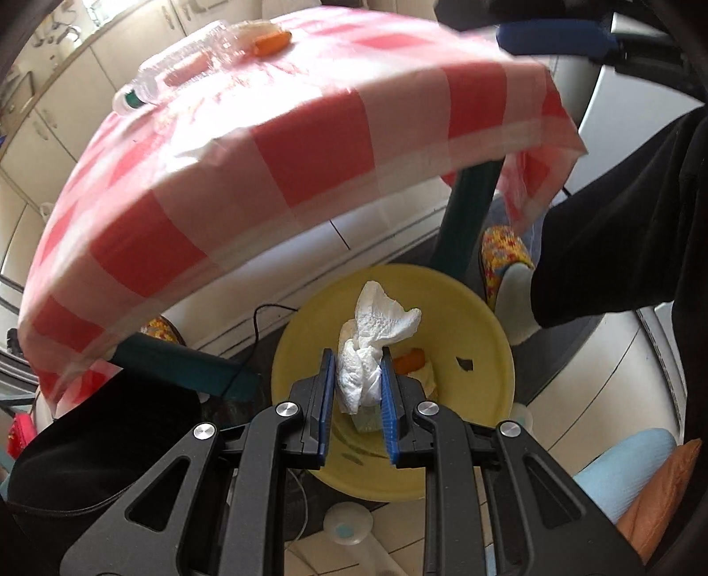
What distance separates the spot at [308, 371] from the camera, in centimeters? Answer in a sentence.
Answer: Along the camera's viewing axis, the spot at [308, 371] is 27.6 cm out.
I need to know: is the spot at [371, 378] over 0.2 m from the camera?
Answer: nope
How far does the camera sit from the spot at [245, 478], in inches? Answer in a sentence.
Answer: The distance between the lens and the spot at [245, 478] is 1.9 in.
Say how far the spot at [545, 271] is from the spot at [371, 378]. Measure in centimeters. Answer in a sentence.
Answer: The vector from the spot at [545, 271] to the spot at [371, 378] has a length of 34.4 cm.
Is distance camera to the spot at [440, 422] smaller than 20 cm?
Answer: yep
